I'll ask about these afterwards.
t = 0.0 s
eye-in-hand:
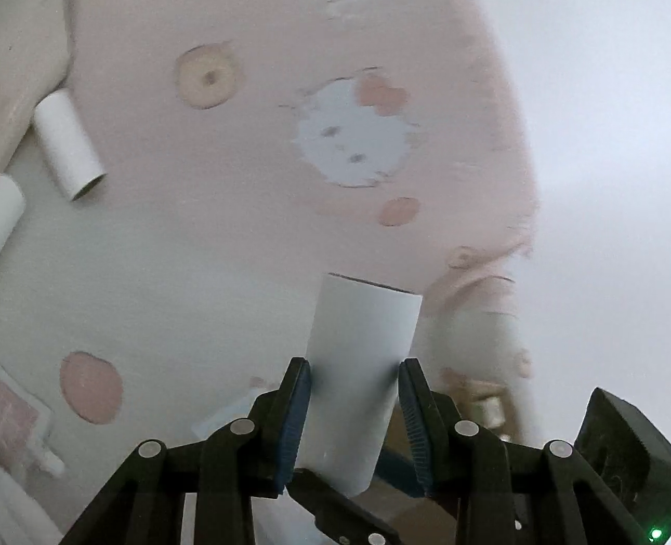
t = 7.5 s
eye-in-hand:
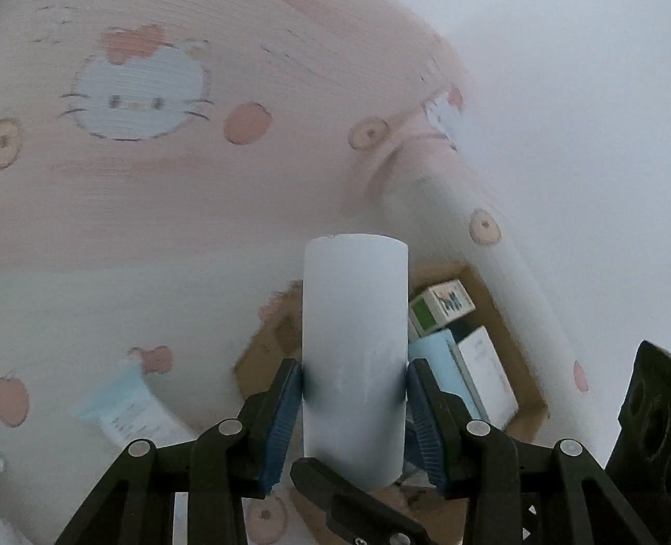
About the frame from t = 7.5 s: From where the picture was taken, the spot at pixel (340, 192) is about 56.5 cm away.
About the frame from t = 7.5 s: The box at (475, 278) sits 42.2 cm from the camera.
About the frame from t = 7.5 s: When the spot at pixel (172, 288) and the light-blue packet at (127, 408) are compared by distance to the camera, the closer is the light-blue packet at (127, 408).
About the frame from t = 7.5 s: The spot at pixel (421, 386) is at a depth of 10.0 cm.
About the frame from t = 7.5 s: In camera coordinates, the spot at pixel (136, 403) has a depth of 28.2 cm.
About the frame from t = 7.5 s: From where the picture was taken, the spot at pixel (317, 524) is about 28.1 cm away.
